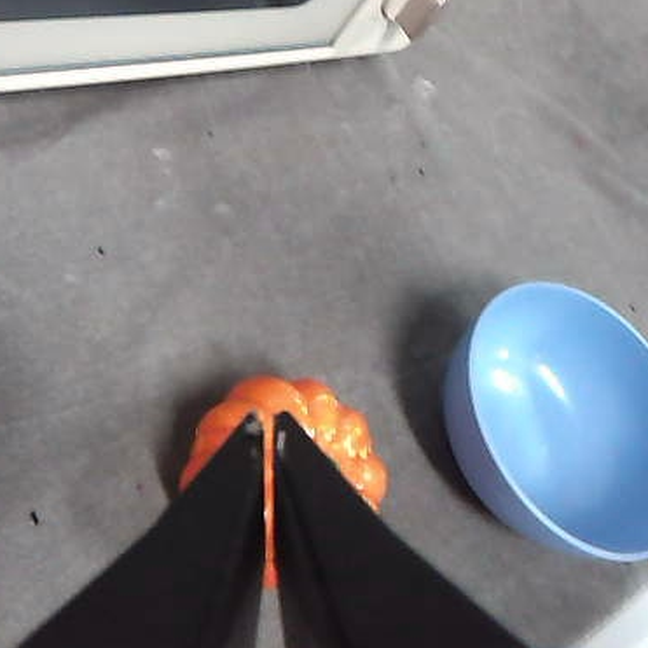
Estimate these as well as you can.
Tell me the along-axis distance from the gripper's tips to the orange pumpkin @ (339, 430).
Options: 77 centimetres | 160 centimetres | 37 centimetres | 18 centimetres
18 centimetres
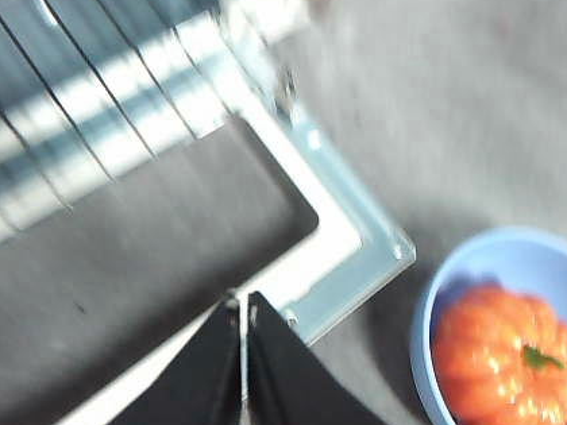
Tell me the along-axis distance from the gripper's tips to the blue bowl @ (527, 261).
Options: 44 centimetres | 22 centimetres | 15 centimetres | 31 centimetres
22 centimetres
